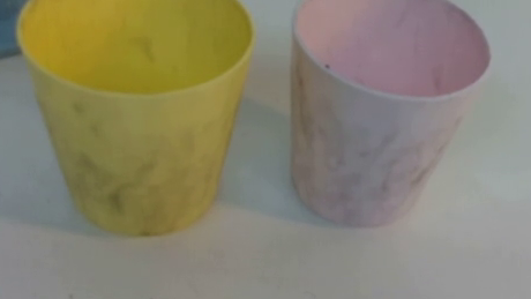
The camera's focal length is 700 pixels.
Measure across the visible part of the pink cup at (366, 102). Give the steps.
Actual size: about 6.7 cm
Endpoints: (292, 102), (470, 102)
Size in pixels = 470 - 292 = 178 px
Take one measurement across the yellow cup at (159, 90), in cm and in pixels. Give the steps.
Actual size: about 7.0 cm
Endpoints: (48, 127), (248, 61)
Size in pixels = sqrt((248 - 48)^2 + (127 - 61)^2) = 211 px
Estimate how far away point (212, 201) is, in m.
0.296
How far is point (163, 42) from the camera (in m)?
0.282
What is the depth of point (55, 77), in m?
0.216
